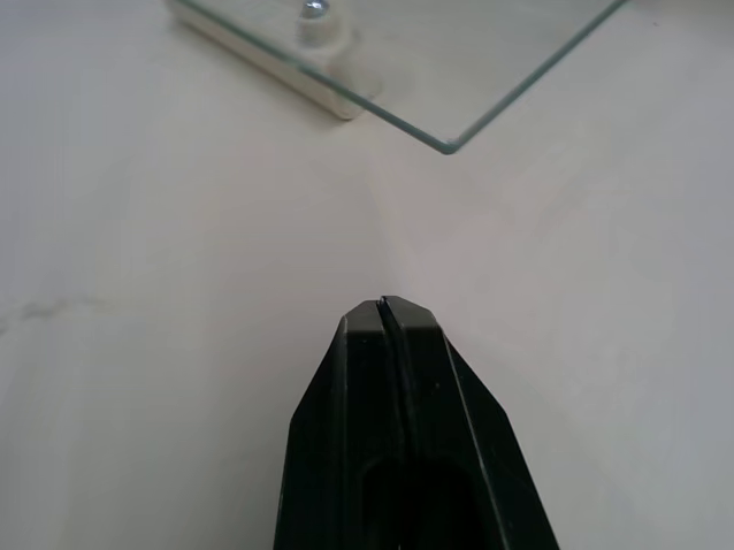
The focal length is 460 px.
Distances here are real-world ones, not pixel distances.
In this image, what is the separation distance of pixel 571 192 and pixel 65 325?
14.8 centimetres

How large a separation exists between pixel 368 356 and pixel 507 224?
71mm

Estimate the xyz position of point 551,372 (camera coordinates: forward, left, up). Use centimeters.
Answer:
(10.2, -4.1, -2.2)

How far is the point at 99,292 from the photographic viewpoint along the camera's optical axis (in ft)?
0.435

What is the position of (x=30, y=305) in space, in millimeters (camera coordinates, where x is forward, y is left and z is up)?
(134, 101, -9)

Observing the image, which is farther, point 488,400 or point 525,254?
point 525,254

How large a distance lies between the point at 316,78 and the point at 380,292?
79mm

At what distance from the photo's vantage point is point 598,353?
103 millimetres

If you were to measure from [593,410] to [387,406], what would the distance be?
5.8 cm

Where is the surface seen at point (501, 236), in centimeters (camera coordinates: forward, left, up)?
(12.2, -3.6, 1.0)

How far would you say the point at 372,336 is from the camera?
7.3cm

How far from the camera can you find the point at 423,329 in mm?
73

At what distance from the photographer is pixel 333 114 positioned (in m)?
0.155

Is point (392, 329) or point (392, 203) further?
point (392, 203)

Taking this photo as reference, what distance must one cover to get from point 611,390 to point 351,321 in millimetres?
61

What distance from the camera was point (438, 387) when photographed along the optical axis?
64mm

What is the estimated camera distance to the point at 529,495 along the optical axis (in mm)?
57

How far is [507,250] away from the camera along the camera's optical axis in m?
0.120

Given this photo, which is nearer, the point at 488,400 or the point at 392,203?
the point at 488,400

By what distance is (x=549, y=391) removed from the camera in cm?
10.0
